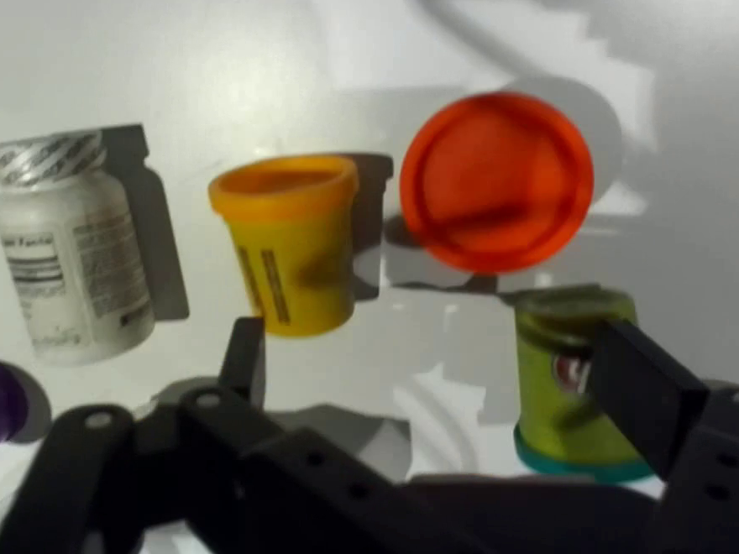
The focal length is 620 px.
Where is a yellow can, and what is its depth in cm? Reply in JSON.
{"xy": [280, 198], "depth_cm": 18.6}
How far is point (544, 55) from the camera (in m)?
0.202
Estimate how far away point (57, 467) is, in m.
0.096
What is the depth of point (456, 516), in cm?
8.7
